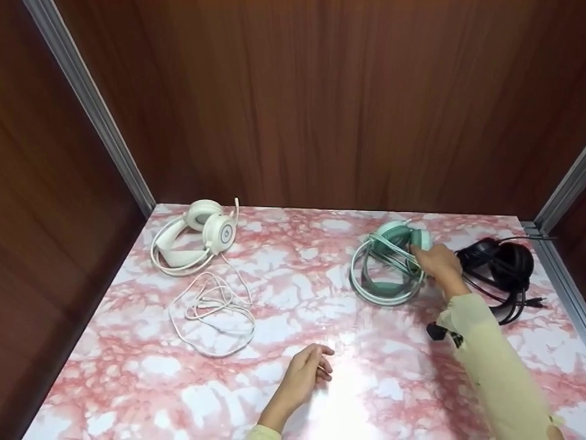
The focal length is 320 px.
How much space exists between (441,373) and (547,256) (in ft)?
1.592

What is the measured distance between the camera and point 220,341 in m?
0.712

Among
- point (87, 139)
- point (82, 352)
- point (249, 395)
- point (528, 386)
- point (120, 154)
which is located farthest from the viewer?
point (120, 154)

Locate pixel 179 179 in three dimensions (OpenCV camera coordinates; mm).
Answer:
(-336, -118, 978)

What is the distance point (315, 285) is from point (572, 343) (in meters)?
0.572

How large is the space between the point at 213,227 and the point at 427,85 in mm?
601

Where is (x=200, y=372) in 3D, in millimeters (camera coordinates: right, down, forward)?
(-190, 315, 673)

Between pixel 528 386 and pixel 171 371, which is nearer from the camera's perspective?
pixel 528 386

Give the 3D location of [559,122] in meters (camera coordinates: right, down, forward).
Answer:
(0.611, -0.224, 0.707)

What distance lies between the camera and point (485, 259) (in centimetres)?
73.3

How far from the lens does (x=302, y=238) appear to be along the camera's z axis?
0.905 m

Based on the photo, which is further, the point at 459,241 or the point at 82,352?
the point at 459,241

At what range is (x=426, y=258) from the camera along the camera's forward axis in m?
0.638

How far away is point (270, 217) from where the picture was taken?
96.9 centimetres

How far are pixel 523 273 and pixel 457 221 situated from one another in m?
0.250

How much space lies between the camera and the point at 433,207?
0.931m

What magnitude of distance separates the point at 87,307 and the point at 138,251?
0.587 ft

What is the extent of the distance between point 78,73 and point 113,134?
0.154m

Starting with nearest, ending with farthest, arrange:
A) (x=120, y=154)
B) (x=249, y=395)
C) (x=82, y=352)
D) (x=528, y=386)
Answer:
(x=528, y=386) → (x=249, y=395) → (x=82, y=352) → (x=120, y=154)

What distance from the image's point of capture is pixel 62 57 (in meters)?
0.701

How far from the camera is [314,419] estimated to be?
0.598m

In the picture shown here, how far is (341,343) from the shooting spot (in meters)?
0.693

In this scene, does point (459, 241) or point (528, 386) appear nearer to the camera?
point (528, 386)
